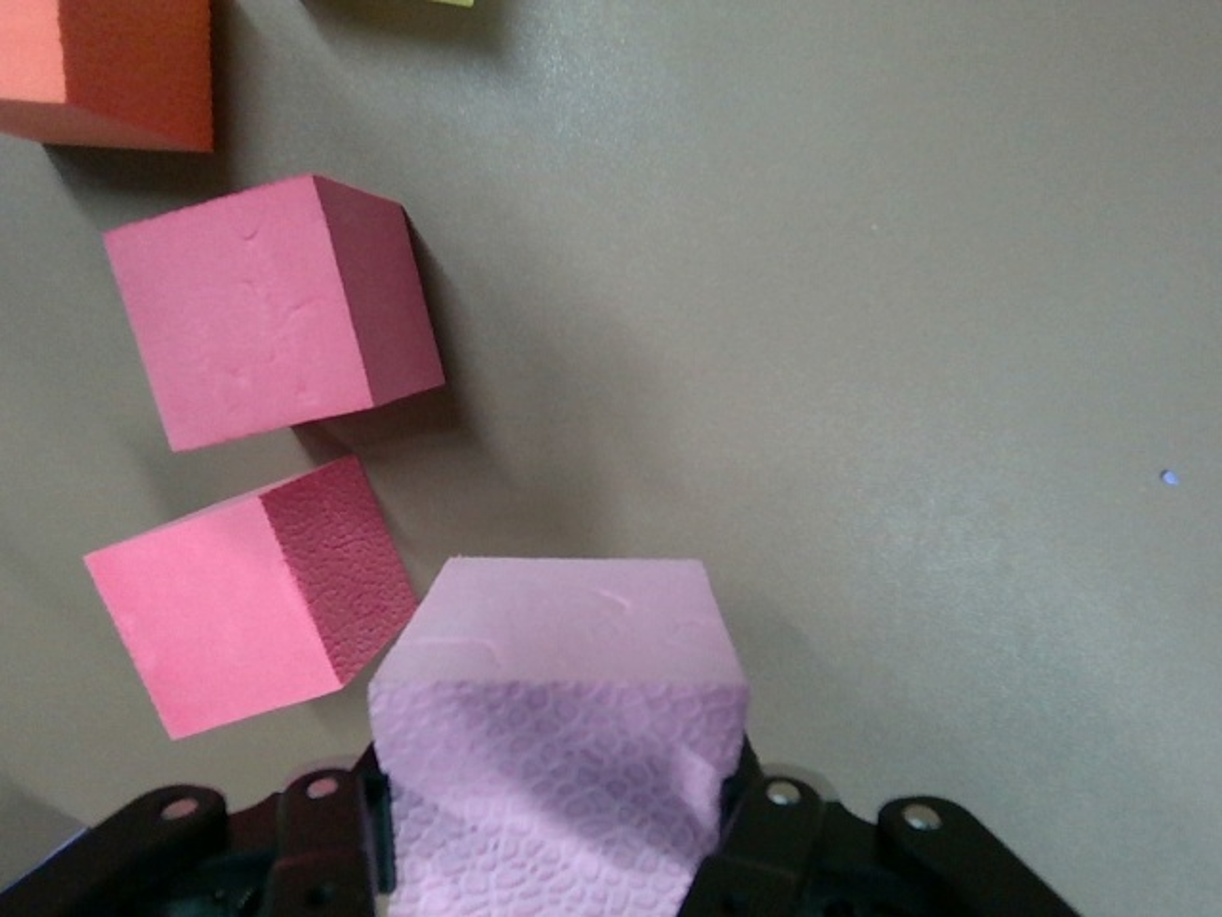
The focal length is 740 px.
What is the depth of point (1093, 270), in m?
0.22
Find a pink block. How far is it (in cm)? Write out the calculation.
Pixel: (273, 297)
Edges: (138, 341), (416, 271)
Size in pixels = sqrt((416 - 138)**2 + (341 - 271)**2) = 287 px
Physical size ~ 7.9 cm
Distance = focal length * physical size / size in pixels = 740 * 7.9 / 287 = 20.4 cm
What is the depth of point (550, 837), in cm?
12.3
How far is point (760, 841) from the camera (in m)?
0.10
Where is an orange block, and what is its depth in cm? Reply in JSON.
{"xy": [96, 71], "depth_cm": 19.2}
